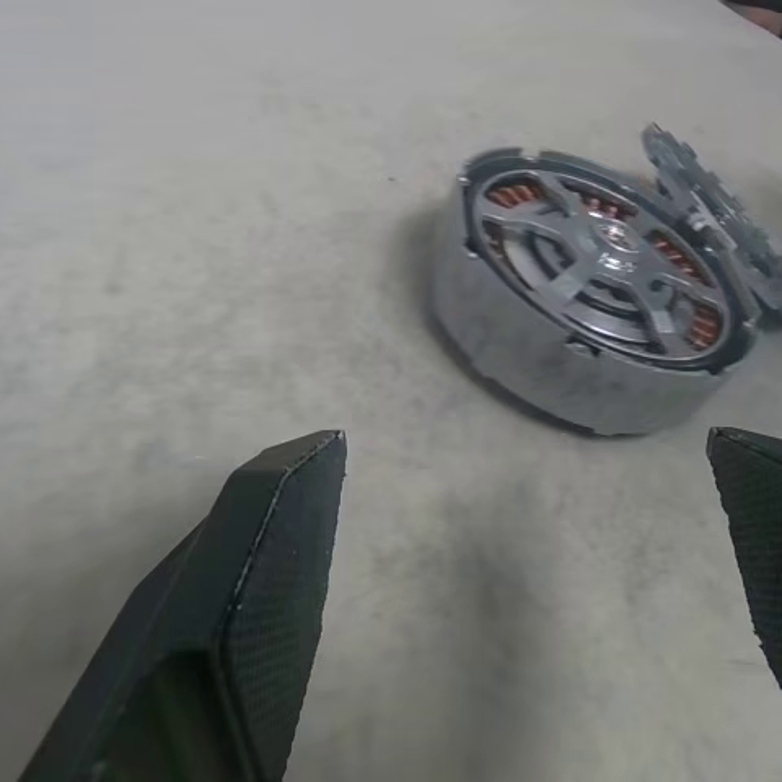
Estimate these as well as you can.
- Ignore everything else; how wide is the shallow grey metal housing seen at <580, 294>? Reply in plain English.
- It's about 8.3 cm across.
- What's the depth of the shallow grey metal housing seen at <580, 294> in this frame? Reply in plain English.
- Somewhere near 15.9 cm.
